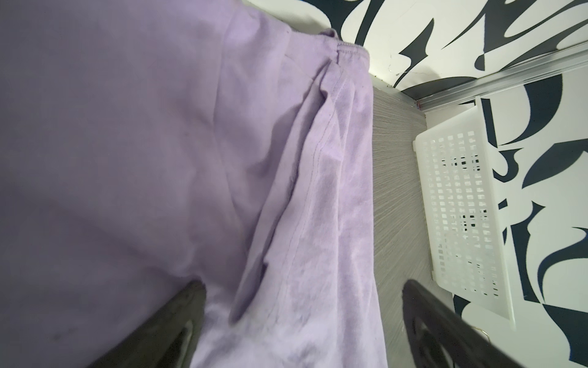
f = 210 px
In the end effector frame, the vertical misalignment between the approach axis and the purple cloth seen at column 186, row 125 is 0.06 meters up.
Taken left-right from the claw, the white perforated basket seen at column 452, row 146 is located 0.26 meters right.
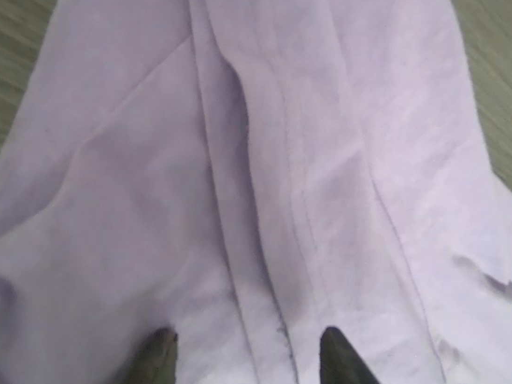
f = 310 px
In the end effector frame, the vertical misalignment between the approach axis and the cloth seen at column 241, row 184 is 0.04 meters up.
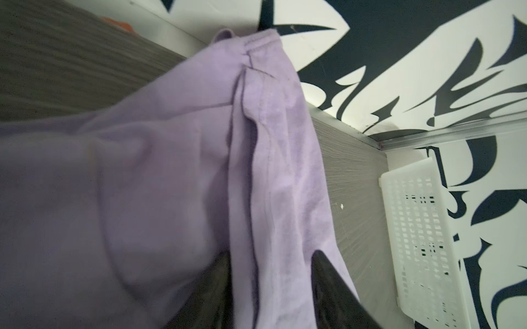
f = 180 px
In the end effector frame, the vertical misalignment between the approach axis and the white perforated basket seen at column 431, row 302 is 0.30 meters down.
